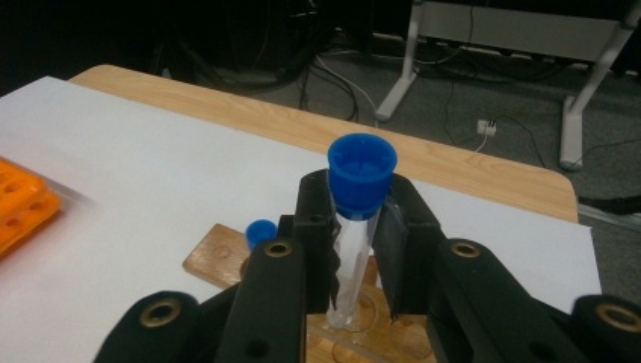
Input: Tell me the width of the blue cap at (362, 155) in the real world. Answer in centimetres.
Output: approx. 1.4 cm
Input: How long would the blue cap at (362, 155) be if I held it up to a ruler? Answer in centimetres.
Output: approx. 2.1 cm
